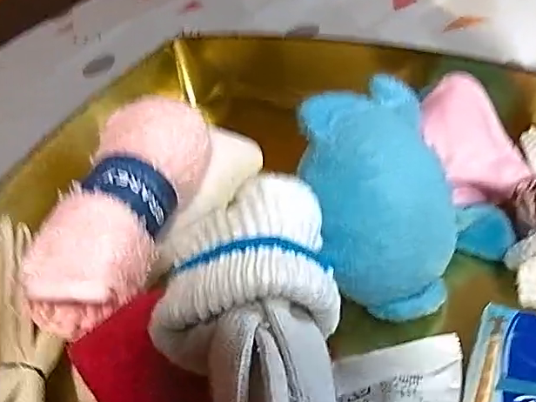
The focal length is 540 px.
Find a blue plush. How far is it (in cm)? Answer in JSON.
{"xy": [378, 180], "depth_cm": 17.2}
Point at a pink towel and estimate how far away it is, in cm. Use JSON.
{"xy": [89, 258], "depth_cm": 17.8}
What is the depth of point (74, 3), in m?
0.56
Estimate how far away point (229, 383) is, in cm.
14.3
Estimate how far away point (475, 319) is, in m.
0.20
